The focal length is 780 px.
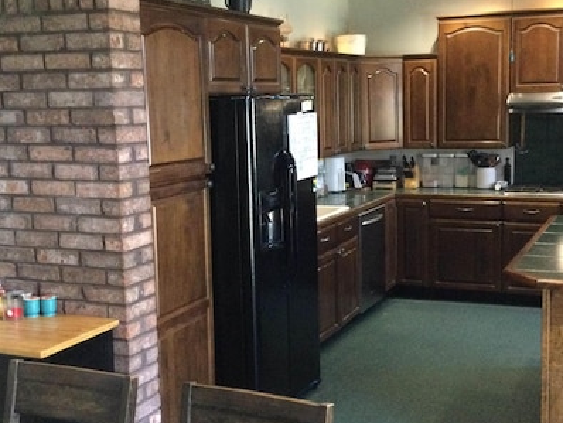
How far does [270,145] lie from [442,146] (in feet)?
10.0

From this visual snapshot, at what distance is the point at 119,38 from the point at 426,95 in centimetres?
400

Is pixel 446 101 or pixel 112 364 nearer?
pixel 112 364

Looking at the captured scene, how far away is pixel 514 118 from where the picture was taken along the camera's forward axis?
6.46 metres

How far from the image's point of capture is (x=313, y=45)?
6.06m

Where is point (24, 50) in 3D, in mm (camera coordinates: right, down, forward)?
(-1000, -629, 3140)

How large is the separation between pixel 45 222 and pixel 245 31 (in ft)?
4.70

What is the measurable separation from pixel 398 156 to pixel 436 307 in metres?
1.49

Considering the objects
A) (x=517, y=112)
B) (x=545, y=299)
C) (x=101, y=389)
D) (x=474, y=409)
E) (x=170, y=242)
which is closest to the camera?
(x=101, y=389)

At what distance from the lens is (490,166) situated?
21.4 feet

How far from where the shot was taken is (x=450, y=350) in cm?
516

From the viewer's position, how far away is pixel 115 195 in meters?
3.07

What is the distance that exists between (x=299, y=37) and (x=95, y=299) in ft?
11.9

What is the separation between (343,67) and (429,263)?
5.76ft

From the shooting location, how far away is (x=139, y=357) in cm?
322

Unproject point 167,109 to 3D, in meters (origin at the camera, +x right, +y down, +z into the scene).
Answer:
(-0.49, -0.44, 3.40)

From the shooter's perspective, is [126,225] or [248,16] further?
[248,16]

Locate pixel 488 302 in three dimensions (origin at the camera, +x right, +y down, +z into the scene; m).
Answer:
(1.71, 0.75, 6.35)

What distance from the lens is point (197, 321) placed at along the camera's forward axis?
12.3 feet

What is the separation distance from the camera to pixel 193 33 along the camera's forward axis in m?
3.57

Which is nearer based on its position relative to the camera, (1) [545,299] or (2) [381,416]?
(1) [545,299]

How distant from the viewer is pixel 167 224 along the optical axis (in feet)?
11.4

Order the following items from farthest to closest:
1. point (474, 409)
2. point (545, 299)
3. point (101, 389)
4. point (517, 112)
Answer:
point (517, 112) → point (474, 409) → point (545, 299) → point (101, 389)
